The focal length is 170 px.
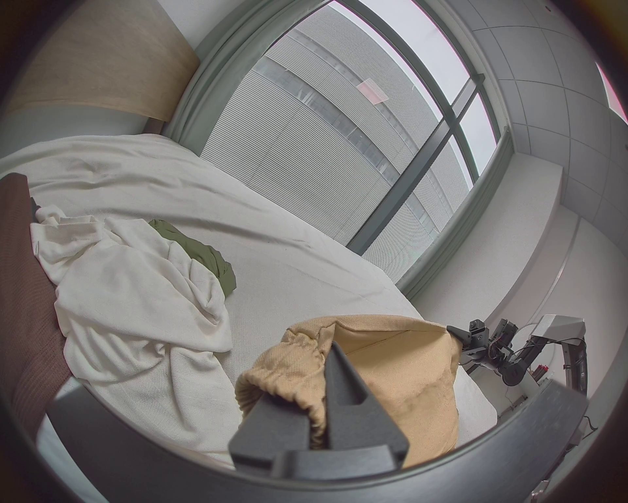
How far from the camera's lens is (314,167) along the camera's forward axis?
1.081 meters

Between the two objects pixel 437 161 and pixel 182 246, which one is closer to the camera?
pixel 182 246

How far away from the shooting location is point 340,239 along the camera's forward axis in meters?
1.429

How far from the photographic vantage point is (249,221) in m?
0.489

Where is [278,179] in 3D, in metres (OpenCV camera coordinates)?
(-0.237, -0.476, 1.048)

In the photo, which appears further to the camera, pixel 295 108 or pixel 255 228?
pixel 295 108

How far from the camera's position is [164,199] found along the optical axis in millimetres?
280

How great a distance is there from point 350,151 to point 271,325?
1.231m

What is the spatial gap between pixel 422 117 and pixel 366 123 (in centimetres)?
61.0

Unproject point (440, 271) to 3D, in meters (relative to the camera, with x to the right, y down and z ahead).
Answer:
(1.481, 0.227, 1.692)

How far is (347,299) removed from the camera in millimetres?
491

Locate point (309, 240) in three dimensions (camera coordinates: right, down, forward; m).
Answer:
(-0.020, -0.050, 0.762)

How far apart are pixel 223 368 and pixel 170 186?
0.437m

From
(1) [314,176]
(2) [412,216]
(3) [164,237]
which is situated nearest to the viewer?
(3) [164,237]

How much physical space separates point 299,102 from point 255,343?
1239 millimetres

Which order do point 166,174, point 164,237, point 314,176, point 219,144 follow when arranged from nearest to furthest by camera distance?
point 164,237, point 166,174, point 219,144, point 314,176

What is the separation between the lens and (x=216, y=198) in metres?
0.464

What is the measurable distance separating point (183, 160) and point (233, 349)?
0.755 m

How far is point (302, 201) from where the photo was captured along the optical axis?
117.0 cm

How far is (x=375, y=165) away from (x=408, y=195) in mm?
378

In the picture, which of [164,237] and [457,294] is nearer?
[164,237]

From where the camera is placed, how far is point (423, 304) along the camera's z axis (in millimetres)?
1720

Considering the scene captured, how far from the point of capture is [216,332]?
15.4 cm
